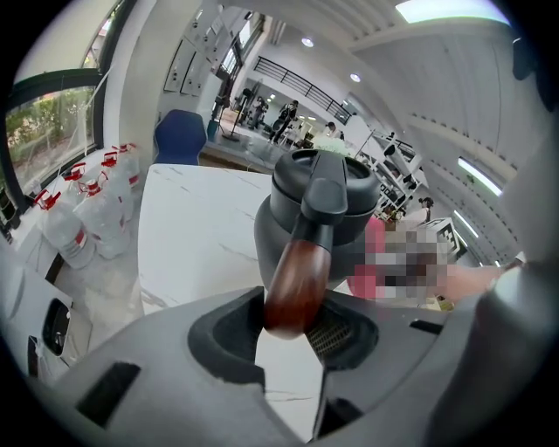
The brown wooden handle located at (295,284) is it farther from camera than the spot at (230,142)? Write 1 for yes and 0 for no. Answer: 0
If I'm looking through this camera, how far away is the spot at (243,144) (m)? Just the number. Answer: 2.758
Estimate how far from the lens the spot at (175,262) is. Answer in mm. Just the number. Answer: 182
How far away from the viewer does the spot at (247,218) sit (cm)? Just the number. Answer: 34.0
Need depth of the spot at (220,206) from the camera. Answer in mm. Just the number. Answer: 323
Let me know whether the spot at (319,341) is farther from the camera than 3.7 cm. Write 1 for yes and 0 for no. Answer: 1
